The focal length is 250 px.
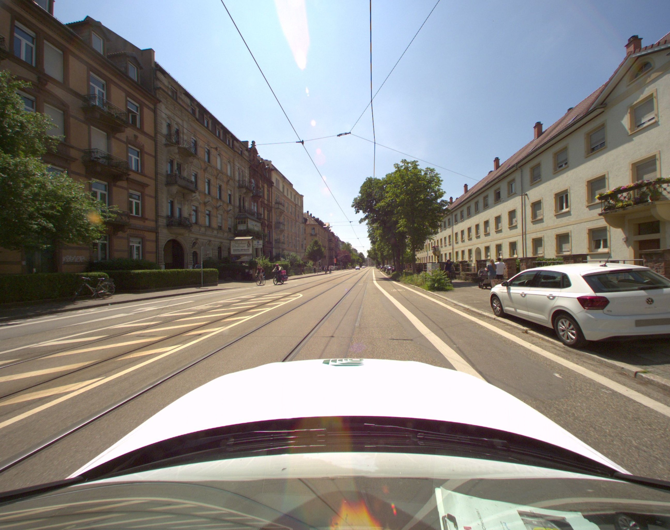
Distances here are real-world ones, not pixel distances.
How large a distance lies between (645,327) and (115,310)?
1404 centimetres

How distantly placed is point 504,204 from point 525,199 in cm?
347

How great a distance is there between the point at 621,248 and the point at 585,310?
1464 cm

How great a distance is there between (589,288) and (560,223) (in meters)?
18.2

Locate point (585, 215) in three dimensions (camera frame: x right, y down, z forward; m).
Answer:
(15.64, -3.02, 15.98)

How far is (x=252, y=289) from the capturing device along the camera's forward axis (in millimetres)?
16464

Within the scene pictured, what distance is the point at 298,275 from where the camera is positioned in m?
39.5

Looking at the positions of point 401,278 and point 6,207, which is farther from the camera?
point 401,278

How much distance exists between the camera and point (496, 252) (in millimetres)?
27488

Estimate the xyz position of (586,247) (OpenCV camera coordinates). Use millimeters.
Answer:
(15696, -989, 15975)

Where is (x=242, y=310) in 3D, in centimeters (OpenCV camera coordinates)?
(-343, 164, 886)

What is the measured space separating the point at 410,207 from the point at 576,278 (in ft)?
54.2

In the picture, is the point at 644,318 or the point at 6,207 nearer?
the point at 644,318

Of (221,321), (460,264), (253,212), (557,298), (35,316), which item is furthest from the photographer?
(253,212)

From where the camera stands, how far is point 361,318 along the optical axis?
700 cm

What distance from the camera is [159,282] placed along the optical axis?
51.1 ft

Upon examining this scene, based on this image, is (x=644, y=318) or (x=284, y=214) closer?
(x=644, y=318)

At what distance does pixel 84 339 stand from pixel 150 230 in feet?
63.0

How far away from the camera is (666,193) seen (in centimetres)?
1152

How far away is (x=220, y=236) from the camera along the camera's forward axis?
30.6 m

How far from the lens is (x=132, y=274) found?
14473mm

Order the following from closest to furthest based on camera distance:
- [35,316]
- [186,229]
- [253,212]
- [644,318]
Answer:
[644,318] < [35,316] < [186,229] < [253,212]

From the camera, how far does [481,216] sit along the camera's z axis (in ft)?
102
